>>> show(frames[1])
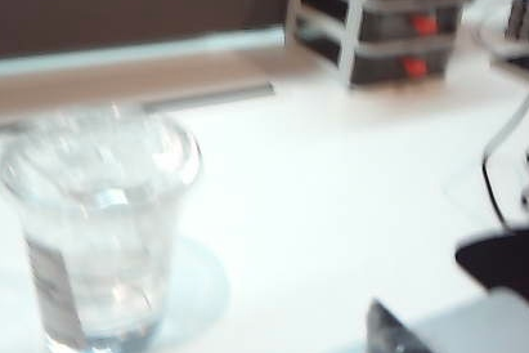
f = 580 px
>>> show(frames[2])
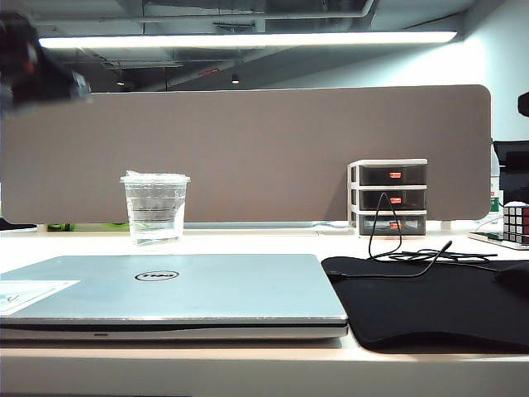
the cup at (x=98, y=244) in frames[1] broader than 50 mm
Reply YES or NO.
YES.
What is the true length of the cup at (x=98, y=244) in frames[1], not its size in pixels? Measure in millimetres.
I make the cup at (x=98, y=244) in frames[1] about 126 mm.
